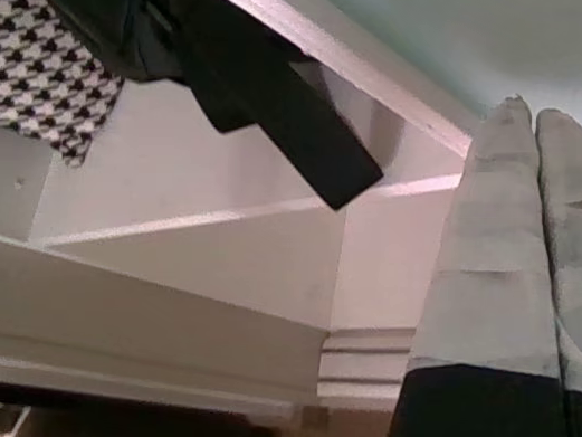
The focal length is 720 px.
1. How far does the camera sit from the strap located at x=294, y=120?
429 mm
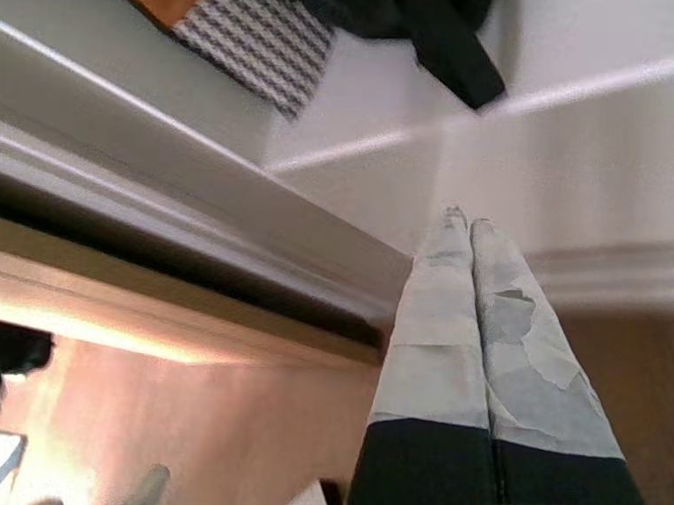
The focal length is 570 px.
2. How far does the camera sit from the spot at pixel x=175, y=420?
1820 mm
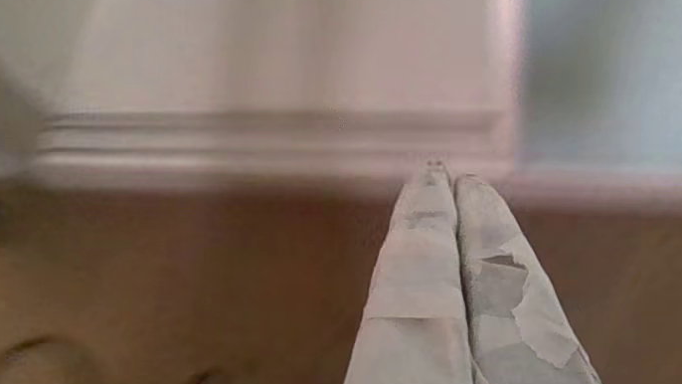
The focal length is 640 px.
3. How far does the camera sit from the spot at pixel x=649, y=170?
814 mm
